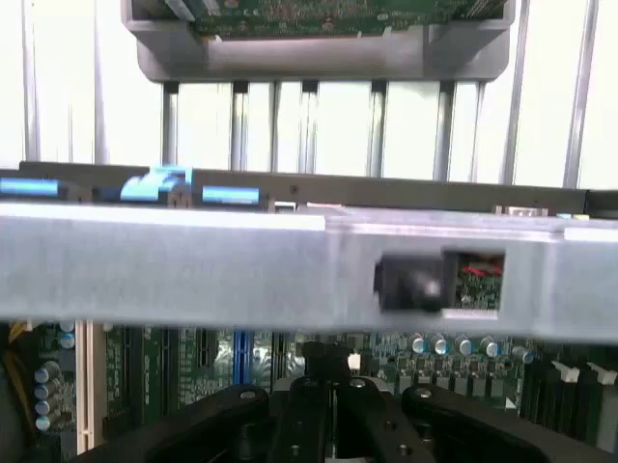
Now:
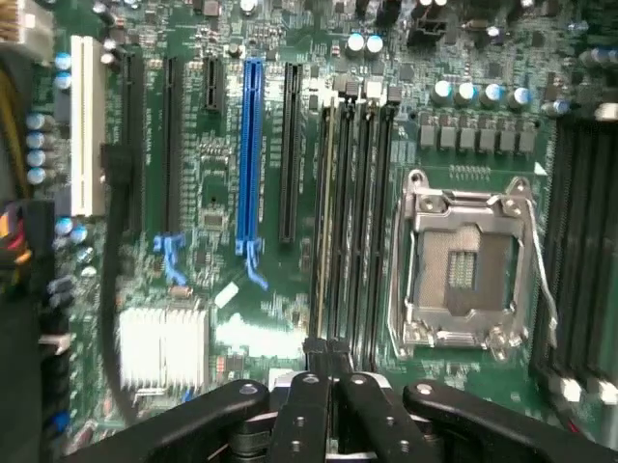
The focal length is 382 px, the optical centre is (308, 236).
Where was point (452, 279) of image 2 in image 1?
hidden
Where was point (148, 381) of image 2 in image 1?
out of view
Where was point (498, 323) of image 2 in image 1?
out of view
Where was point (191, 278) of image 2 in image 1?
hidden
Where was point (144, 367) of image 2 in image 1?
out of view
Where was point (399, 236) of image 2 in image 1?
hidden
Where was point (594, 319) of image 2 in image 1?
out of view
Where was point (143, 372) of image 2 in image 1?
out of view
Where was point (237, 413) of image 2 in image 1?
on the gripper
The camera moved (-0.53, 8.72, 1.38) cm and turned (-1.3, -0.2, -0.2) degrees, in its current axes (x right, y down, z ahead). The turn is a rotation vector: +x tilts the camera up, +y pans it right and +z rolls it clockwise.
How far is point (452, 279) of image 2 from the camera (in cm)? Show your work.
Match in image 1: hidden, so can't triangulate
Estimated depth ≈ 20.5 cm
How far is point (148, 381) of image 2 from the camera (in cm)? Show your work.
Match in image 1: out of view, so can't triangulate
Estimated depth ≈ 20.1 cm
